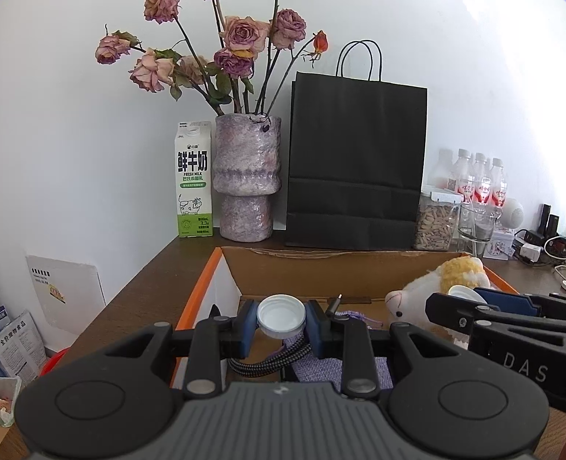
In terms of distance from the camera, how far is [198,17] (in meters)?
0.474

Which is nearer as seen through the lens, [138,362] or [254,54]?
[138,362]

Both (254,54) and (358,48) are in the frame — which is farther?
(358,48)

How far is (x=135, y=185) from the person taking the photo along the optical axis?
0.612 metres

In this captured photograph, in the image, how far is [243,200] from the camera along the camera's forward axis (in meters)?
0.508

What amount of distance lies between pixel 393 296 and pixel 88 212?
77.9cm

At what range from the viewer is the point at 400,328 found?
89mm

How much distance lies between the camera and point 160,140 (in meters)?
0.577

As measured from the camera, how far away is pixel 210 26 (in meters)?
0.484

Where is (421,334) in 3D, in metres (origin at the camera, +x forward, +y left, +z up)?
(0.082, -0.048, -0.036)

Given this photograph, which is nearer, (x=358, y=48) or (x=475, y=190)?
(x=358, y=48)

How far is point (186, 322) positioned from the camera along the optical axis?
0.582 ft

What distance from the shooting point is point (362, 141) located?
1.533 ft

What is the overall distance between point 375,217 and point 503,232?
330mm

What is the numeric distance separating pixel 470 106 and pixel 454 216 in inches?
11.79

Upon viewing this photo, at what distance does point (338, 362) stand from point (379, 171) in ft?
1.241

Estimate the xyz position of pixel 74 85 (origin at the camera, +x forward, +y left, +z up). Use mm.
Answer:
(520, 585, 413)

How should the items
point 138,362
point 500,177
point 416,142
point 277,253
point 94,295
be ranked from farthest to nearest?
point 94,295 → point 500,177 → point 416,142 → point 277,253 → point 138,362

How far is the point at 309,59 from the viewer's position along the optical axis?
0.502 metres

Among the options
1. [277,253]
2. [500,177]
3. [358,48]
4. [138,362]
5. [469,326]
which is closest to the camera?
[138,362]

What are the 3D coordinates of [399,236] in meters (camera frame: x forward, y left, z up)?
(0.505, -0.229, -0.011)

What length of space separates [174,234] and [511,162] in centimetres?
93.2

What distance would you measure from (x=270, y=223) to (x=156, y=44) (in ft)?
1.697
